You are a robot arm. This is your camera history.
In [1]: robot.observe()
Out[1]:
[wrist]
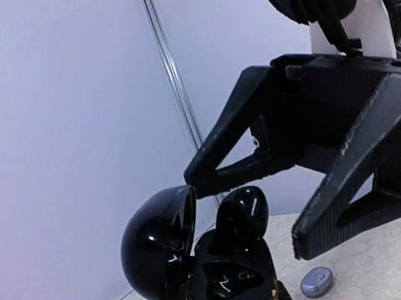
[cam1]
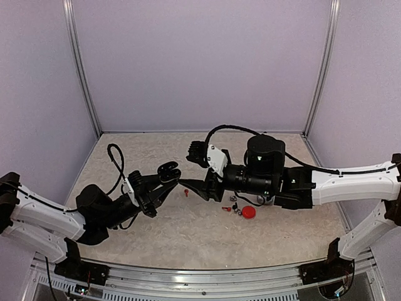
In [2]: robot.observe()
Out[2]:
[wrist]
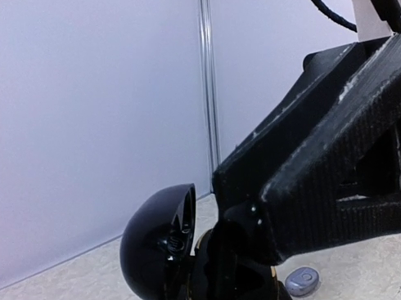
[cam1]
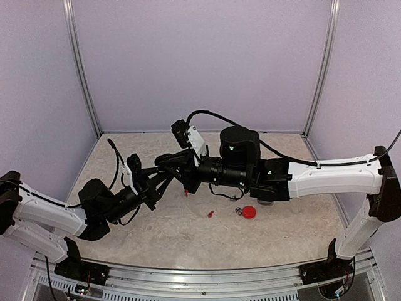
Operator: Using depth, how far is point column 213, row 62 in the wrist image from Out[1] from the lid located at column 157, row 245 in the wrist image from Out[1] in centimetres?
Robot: 85.0 centimetres
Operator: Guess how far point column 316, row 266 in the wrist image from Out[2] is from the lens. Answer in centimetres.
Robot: 48.4 centimetres
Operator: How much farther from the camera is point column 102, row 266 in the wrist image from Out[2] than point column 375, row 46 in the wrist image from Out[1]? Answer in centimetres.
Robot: 43.2 centimetres
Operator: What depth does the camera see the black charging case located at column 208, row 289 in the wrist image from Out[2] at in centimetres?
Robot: 6.8 centimetres
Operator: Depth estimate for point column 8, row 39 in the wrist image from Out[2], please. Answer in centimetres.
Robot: 47.6 centimetres
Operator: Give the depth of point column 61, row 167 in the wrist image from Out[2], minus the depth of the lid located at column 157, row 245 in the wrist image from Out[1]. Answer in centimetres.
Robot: 52.7 centimetres
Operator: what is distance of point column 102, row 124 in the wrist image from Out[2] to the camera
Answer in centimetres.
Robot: 67.4 centimetres
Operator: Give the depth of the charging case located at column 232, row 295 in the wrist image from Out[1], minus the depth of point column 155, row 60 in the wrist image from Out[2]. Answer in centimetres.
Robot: -71.5 centimetres
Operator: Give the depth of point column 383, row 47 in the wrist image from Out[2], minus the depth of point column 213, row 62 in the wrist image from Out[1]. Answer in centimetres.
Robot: -79.9 centimetres
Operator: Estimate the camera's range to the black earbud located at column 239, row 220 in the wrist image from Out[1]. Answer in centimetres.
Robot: 8.8 centimetres
